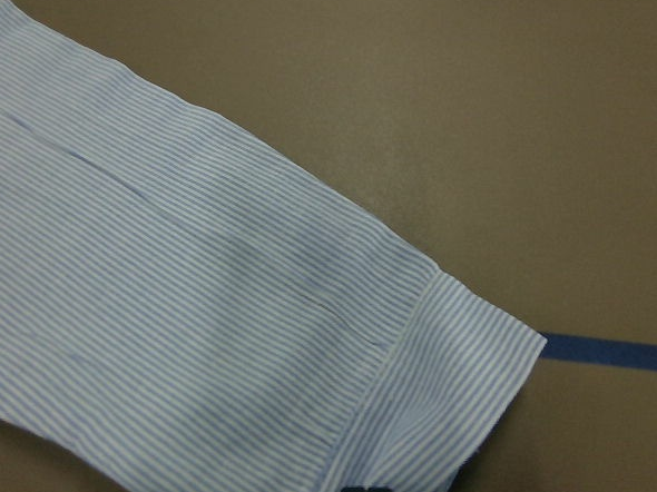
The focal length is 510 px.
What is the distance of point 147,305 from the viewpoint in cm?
19.2

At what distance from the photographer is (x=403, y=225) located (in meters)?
0.211

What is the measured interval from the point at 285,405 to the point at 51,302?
0.097 m

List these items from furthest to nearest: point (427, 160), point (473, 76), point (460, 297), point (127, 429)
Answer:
1. point (473, 76)
2. point (427, 160)
3. point (460, 297)
4. point (127, 429)

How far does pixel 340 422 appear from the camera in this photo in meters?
0.174

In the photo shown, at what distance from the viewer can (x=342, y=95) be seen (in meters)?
0.242

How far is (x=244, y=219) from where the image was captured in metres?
0.208

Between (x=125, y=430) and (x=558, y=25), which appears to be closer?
(x=125, y=430)

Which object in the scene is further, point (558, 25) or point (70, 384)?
point (558, 25)

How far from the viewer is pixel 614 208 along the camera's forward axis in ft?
0.713

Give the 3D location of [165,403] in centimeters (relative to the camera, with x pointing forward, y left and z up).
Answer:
(17.3, 5.5, -5.3)

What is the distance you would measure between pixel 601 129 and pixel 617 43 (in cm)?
6.0

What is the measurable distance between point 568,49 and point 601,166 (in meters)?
0.072

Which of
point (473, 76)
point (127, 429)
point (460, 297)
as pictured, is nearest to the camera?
point (127, 429)

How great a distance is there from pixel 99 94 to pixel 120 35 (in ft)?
0.132

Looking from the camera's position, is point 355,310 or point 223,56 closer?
point 355,310

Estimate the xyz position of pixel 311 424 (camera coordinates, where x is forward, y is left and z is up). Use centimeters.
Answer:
(17.3, 0.6, -6.0)

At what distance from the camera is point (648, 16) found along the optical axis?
0.896 ft

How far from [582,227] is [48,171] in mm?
225

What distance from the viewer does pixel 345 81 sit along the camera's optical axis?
0.246 metres

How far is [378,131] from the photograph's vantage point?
233 millimetres

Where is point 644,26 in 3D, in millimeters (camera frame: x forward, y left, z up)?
(269, -165, 115)

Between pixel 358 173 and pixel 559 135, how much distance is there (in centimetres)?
9.5
